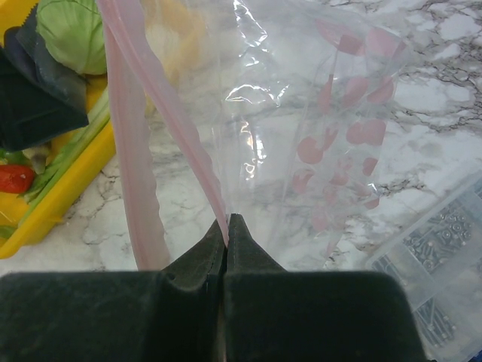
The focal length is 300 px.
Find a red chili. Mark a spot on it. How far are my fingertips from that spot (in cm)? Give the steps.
Where the fingertips would meet: at (230, 221), depth: about 14.9 cm
Red chili: at (17, 177), depth: about 35.4 cm
Forward = object depth - fingertip depth = 35.4 - 14.9 = 20.5 cm
Right of the fingertips: about -26.7 cm
Down from the fingertips: about -2.6 cm
Total distance = sqrt(forward^2 + right^2 + down^2) = sqrt(20.5^2 + (-26.7)^2 + (-2.6)^2) = 33.8 cm
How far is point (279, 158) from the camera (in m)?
0.394
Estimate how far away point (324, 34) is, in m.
0.425
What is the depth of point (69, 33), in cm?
32.5
